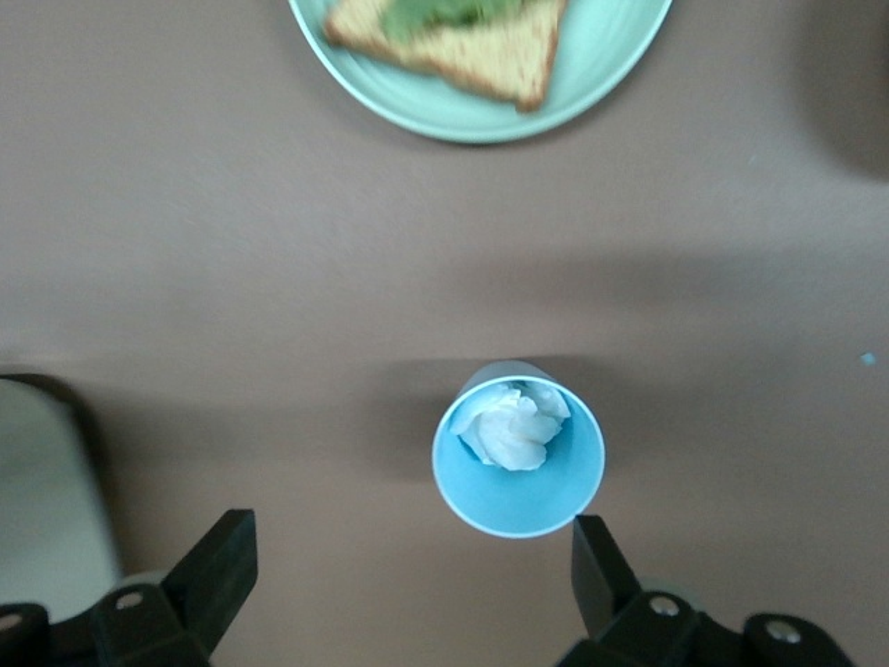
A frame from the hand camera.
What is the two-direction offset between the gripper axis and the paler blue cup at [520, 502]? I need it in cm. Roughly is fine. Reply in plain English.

The sideways and vertical offset from the gripper's axis to the paler blue cup at [520, 502] is 5 cm right and 3 cm down.

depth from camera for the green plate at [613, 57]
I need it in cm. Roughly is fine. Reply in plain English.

The green plate at [613, 57] sits about 27 cm away.

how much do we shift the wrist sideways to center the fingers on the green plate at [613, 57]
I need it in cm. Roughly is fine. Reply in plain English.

9 cm right, approximately.

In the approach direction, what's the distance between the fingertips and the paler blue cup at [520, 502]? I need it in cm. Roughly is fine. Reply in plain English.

Estimated 11 cm.

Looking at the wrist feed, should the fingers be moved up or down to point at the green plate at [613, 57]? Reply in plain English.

Direction: up.

